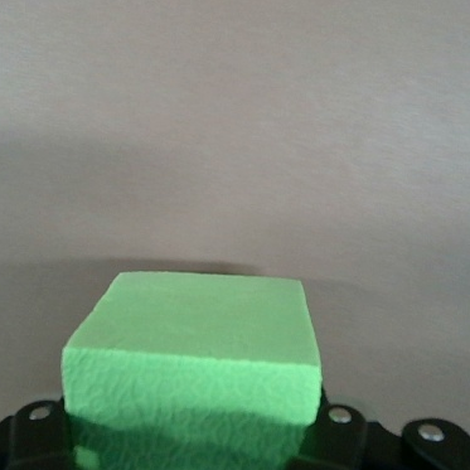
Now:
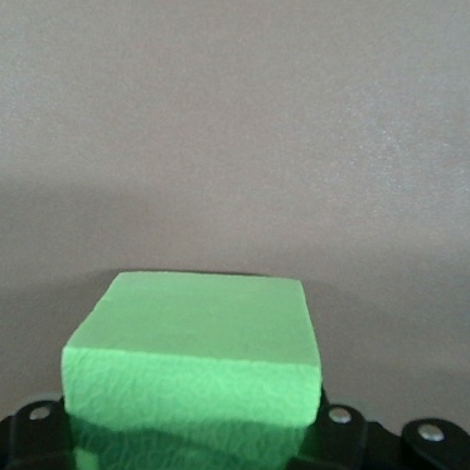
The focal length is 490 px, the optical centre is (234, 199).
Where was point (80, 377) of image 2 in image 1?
moved
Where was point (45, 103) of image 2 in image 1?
[195, 198]
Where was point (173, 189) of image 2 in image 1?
[304, 278]
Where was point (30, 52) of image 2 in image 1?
[184, 151]
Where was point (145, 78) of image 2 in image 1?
[286, 178]
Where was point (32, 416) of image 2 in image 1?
on the gripper
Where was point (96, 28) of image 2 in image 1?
[244, 131]
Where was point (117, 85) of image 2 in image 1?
[260, 183]
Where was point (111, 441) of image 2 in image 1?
moved
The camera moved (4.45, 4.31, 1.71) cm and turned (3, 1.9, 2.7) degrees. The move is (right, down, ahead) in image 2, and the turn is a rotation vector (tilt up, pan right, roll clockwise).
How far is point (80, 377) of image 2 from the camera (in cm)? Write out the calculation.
In image 1: it moved, so can't triangulate
Depth by eye ≈ 11.0 cm
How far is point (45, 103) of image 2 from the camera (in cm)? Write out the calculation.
In image 1: (195, 198)
Lens distortion: small
Without the rotation = (195, 198) rotated by (-3, -1.9, -2.7) degrees = (179, 226)
Shift in x = 179 − 45 = 134 px
Pixels from centre = 179 − 234 = -55 px
Depth = (focal length × move right − pixels from centre × move ahead) / shift = (490 × 4.45 − (-55) × 1.71) / 134 = (2180.5 − (-94.05)) / 134 = 2274.55 / 134 = 17.0 cm
